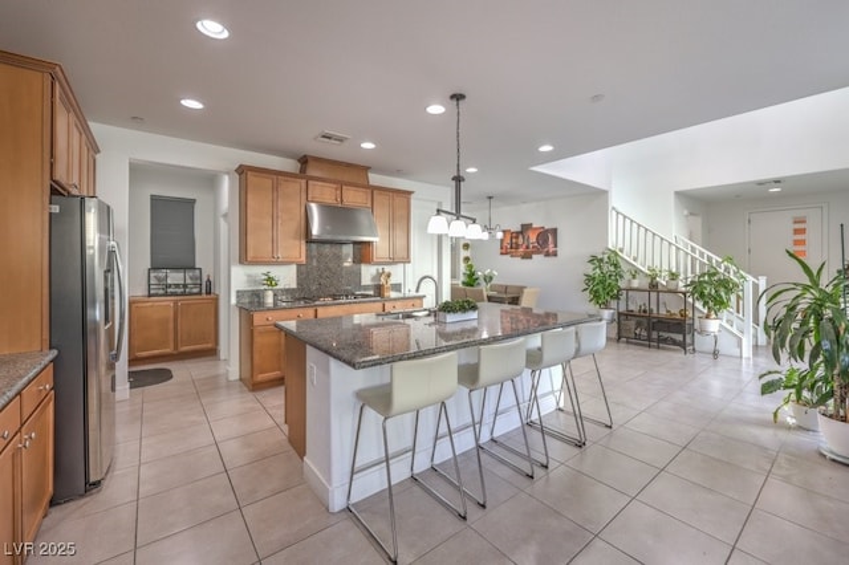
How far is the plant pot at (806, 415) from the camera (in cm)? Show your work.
Opposite edges: (791, 404), (818, 431)
True span ~ 30.7 cm
Span in the image = sqrt((818 - 791)**2 + (431 - 404)**2) = 38 px
Focal length ~ 380 px
Distance = focal length * true span / span in the image = 380 * 30.7 / 38 = 307.0 cm
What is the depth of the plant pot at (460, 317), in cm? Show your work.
Opposite edges: (437, 318), (477, 315)
True span ~ 31.3 cm
Span in the image = sqrt((477 - 437)**2 + (318 - 315)**2) = 40 px
Distance = focal length * true span / span in the image = 380 * 31.3 / 40 = 297.4 cm
